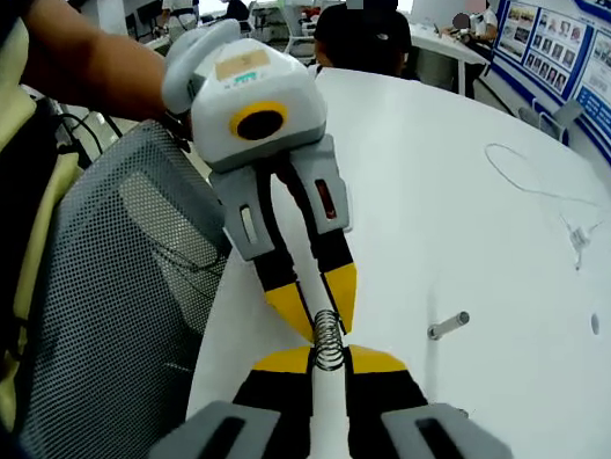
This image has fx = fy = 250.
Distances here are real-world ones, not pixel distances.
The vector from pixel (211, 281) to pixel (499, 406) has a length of 363 mm.
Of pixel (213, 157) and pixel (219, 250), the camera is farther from pixel (219, 250).
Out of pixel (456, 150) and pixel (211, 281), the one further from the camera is pixel (456, 150).
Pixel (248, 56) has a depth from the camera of 93 mm.
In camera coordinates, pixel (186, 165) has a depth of 224 mm.
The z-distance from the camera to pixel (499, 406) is 145 mm.
